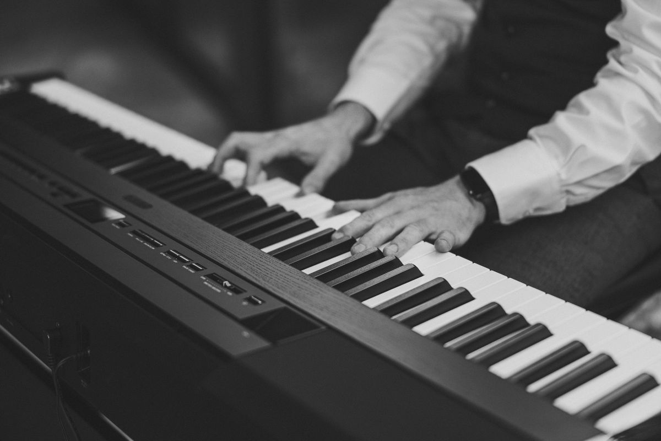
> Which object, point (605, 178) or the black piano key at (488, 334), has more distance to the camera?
Point (605, 178).
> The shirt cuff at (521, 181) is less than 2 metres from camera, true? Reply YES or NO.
YES.
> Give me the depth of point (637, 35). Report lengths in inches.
50.9 inches.
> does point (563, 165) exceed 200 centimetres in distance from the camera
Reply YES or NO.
NO.
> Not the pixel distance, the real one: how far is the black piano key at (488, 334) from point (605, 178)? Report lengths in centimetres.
39.3 centimetres.
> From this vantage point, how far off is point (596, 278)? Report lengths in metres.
1.318 metres.
